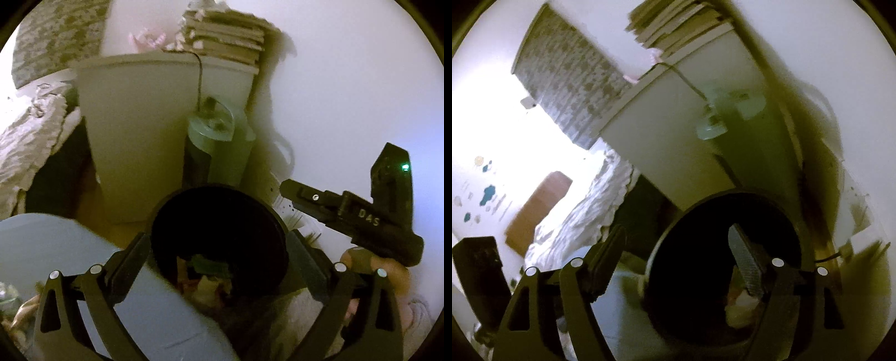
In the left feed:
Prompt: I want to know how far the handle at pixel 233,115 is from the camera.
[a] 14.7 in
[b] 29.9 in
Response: [a] 14.7 in

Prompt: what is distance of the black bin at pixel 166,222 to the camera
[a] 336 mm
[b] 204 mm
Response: [a] 336 mm

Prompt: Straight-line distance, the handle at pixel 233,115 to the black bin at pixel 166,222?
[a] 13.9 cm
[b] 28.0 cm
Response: [b] 28.0 cm

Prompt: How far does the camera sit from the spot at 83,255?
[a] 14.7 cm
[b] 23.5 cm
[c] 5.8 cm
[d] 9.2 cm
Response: [a] 14.7 cm

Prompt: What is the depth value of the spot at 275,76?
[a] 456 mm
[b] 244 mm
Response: [a] 456 mm

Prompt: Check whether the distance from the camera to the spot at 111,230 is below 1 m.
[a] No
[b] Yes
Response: [b] Yes

